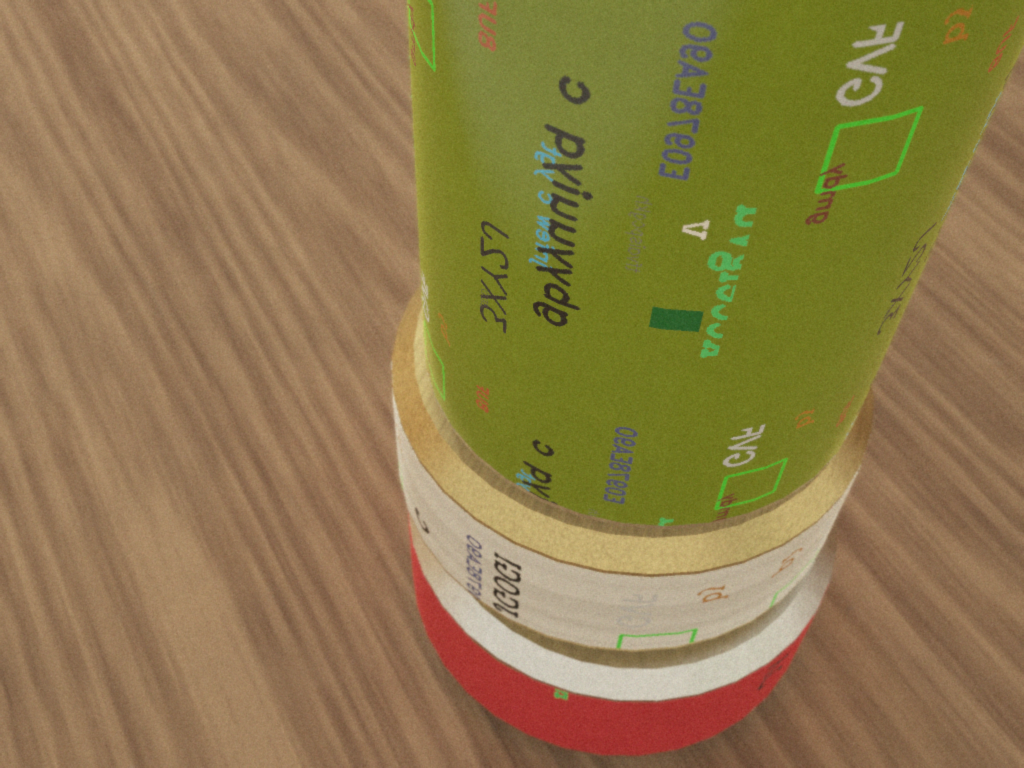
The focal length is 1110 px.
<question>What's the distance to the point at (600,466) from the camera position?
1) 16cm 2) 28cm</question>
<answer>1</answer>
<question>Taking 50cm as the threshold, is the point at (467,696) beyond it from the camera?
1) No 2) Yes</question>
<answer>1</answer>
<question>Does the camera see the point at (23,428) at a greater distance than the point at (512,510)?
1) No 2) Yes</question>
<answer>2</answer>
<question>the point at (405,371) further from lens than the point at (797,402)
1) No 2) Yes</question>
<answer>2</answer>
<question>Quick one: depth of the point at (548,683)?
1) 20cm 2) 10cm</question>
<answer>1</answer>
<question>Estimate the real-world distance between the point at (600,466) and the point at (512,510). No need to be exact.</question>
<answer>2cm</answer>
